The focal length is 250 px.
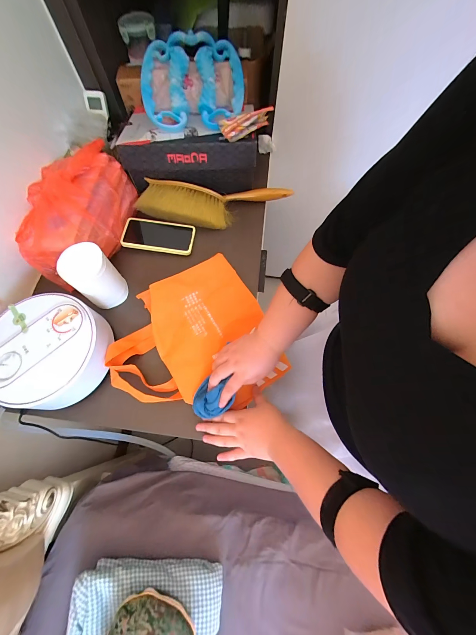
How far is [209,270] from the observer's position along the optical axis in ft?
1.756

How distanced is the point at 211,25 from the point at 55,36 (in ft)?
1.346

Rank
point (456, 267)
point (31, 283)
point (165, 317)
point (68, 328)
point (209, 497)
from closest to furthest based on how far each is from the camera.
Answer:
point (456, 267) → point (68, 328) → point (165, 317) → point (31, 283) → point (209, 497)

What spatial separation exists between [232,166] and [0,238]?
768mm

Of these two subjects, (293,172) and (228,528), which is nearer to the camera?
(228,528)

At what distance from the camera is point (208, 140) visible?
566mm

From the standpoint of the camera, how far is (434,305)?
18.7 centimetres

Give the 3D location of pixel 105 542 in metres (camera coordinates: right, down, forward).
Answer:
(-0.295, 0.497, 0.552)

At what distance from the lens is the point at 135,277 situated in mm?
577

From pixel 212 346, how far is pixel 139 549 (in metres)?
0.498

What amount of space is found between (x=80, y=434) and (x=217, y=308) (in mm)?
481

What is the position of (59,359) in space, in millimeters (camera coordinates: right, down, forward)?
(-301, 70, 410)

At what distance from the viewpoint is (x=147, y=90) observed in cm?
54.1

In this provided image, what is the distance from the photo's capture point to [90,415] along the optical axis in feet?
1.512

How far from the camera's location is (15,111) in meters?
0.581

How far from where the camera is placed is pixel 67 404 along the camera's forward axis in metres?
0.448

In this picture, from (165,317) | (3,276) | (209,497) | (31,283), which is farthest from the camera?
(3,276)

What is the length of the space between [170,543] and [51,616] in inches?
10.00

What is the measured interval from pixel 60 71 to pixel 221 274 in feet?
2.030

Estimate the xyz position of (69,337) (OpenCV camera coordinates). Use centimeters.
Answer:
(-29.1, 3.4, 41.8)

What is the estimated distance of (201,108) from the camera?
1.831 feet

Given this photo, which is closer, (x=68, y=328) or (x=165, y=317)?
(x=68, y=328)

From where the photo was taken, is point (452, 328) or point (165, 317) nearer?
point (452, 328)
